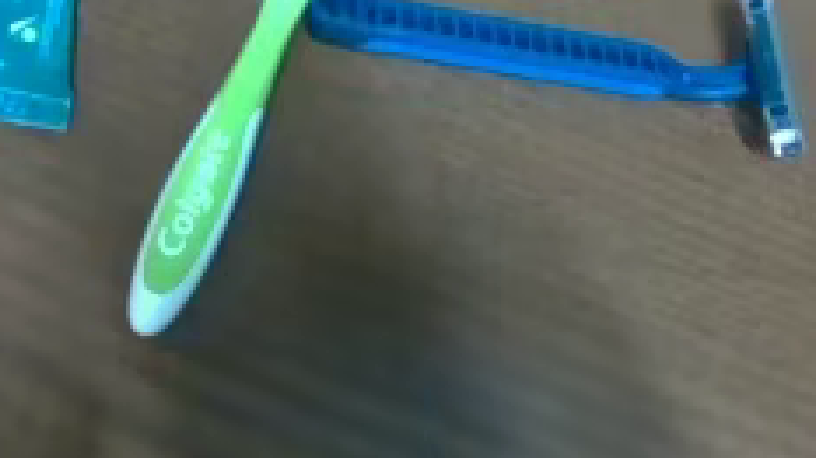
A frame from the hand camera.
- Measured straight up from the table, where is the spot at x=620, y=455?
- about 0 mm
